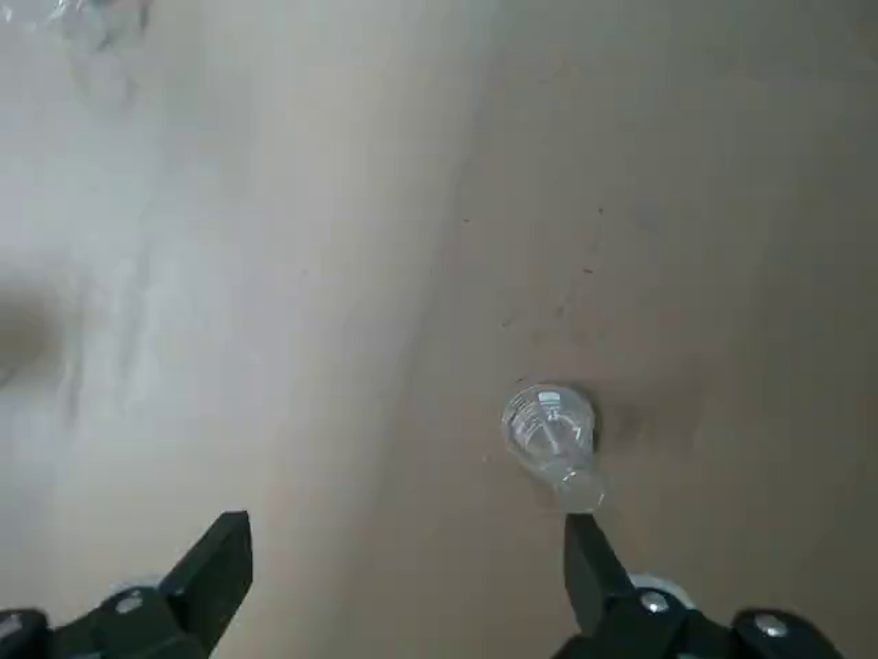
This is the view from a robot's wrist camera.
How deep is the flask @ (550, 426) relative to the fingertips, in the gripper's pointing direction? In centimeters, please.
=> 34.5 cm
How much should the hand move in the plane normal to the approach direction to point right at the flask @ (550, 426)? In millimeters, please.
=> right: 112 mm, down: 76 mm
